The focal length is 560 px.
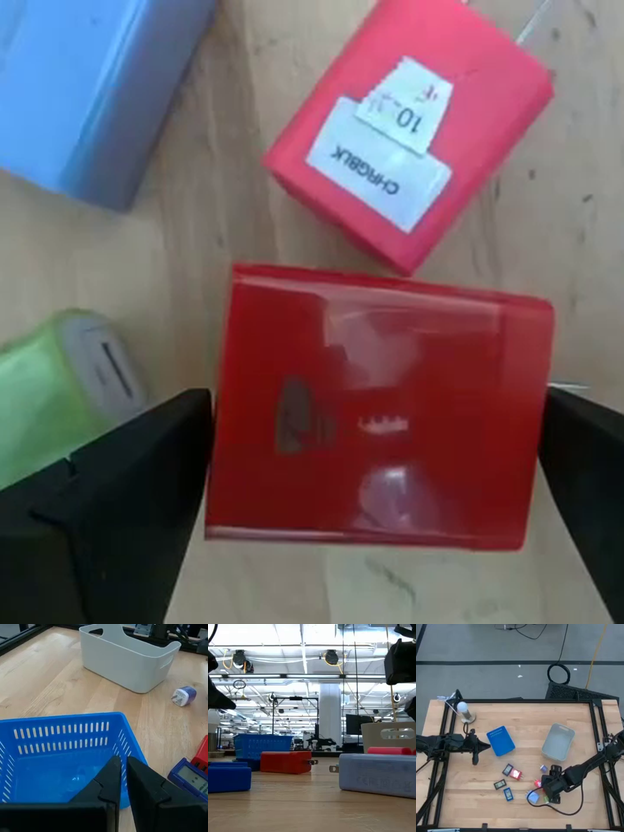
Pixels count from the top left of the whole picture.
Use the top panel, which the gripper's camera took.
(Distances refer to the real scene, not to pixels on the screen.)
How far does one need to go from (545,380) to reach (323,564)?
62 millimetres

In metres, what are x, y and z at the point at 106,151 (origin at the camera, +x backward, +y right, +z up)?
(-0.102, -0.037, 0.029)

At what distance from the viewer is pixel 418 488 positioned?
8.7cm

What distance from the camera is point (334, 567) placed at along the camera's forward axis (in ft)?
0.38

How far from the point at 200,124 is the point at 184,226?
21mm

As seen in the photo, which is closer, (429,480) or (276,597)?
(429,480)

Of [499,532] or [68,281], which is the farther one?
[68,281]

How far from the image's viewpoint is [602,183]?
0.11 m

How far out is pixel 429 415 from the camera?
8.6 cm

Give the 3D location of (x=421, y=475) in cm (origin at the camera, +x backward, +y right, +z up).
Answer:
(-8.7, 1.7, -2.5)

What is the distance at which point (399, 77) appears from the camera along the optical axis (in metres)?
0.08

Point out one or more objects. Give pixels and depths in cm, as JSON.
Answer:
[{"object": "red block", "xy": [370, 411], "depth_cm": 8.6}]

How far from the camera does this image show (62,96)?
0.289 feet

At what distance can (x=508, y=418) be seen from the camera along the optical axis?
87 millimetres

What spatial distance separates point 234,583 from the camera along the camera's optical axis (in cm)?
11.9

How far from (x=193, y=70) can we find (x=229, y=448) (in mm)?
77

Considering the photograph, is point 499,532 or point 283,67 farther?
point 283,67
